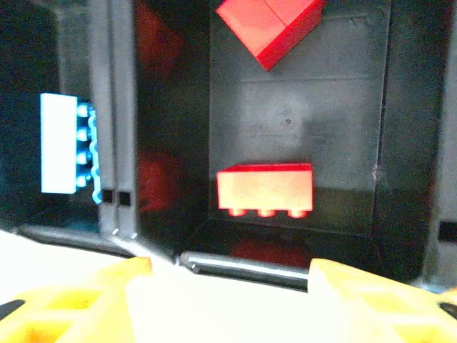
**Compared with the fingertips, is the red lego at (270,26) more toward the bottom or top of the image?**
Top

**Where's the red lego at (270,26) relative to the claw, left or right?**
Right

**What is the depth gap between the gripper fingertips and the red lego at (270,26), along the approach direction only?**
76 millimetres

